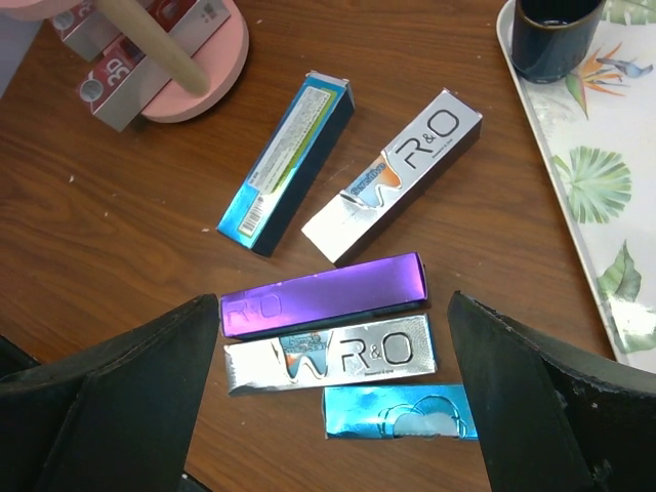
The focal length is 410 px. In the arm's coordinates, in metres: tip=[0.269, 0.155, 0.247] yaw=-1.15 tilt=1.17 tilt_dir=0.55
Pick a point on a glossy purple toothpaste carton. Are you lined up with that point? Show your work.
Glossy purple toothpaste carton: at (376, 287)
Going straight down, the gripper lands at: (403, 336)
Gap right in the picture ≈ -0.020 m
Gap up in the picture ≈ 0.039 m
Picture right, in the arm's axes = (cos(yaw), sin(yaw)) = (cos(-1.15), sin(-1.15)) = (0.408, -0.913)
Picture up, in the arm's axes = (-sin(yaw), cos(yaw)) = (0.913, 0.408)
Move = gap right * picture right + gap up * picture up = -0.020 * (0.408, -0.913) + 0.039 * (0.913, 0.408) = (0.027, 0.034) m
Target = tip + move = (0.269, 0.155) + (0.027, 0.034) = (0.296, 0.189) m
Distance to move = sqrt(0.027^2 + 0.034^2) = 0.043 m
Lined up (within 0.02 m)? 0.043 >= 0.02, so no
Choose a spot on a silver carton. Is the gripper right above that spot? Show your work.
Silver carton: at (391, 349)
Going straight down, the gripper lands at: (403, 336)
Gap right in the picture ≈ -0.011 m
Gap up in the picture ≈ -0.009 m
Picture right, in the arm's axes = (cos(yaw), sin(yaw)) = (cos(-1.15), sin(-1.15)) = (0.408, -0.913)
Picture up, in the arm's axes = (-sin(yaw), cos(yaw)) = (0.913, 0.408)
Move = gap right * picture right + gap up * picture up = -0.011 * (0.408, -0.913) + (-0.009) * (0.913, 0.408) = (-0.013, 0.006) m
Target = tip + move = (0.269, 0.155) + (-0.013, 0.006) = (0.256, 0.161) m
Distance to move = sqrt((-0.013)^2 + 0.006^2) = 0.014 m
Lined up (within 0.02 m)? 0.014 < 0.02, so yes
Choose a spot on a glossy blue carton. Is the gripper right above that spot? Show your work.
Glossy blue carton: at (402, 410)
Going straight down, the gripper lands at: (403, 336)
Gap right in the picture ≈ -0.002 m
Gap up in the picture ≈ -0.057 m
Picture right, in the arm's axes = (cos(yaw), sin(yaw)) = (cos(-1.15), sin(-1.15)) = (0.408, -0.913)
Picture up, in the arm's axes = (-sin(yaw), cos(yaw)) = (0.913, 0.408)
Move = gap right * picture right + gap up * picture up = -0.002 * (0.408, -0.913) + (-0.057) * (0.913, 0.408) = (-0.053, -0.021) m
Target = tip + move = (0.269, 0.155) + (-0.053, -0.021) = (0.216, 0.134) m
Distance to move = sqrt((-0.053)^2 + (-0.021)^2) = 0.057 m
Lined up (within 0.02 m)? 0.057 >= 0.02, so no
